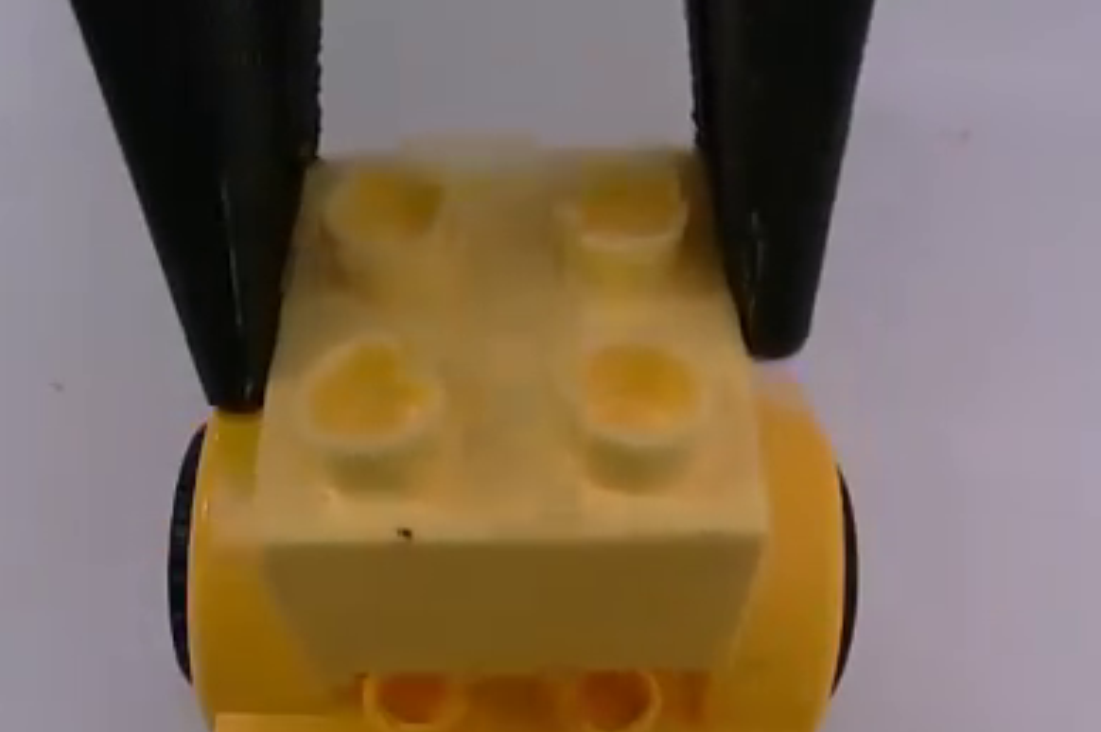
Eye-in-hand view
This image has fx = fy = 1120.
The real width of the block at (512, 463) is roughly 1.3 in.
The distance from the camera to the block at (512, 463) comes out to 2.8 in.
